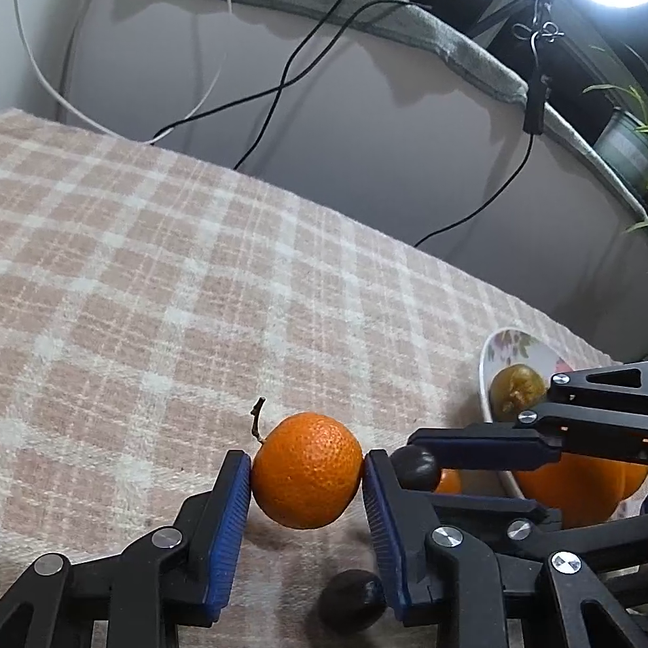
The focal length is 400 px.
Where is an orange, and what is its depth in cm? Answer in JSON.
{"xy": [306, 469], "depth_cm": 10.9}
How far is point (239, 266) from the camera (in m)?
0.22
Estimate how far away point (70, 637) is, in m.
0.05
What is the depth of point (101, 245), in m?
0.18
